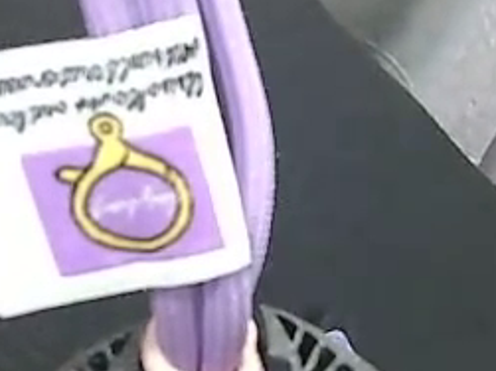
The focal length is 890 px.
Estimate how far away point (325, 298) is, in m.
0.407
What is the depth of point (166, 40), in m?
0.100
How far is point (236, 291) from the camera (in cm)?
11.3
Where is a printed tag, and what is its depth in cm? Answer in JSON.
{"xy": [85, 145], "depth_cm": 10.0}
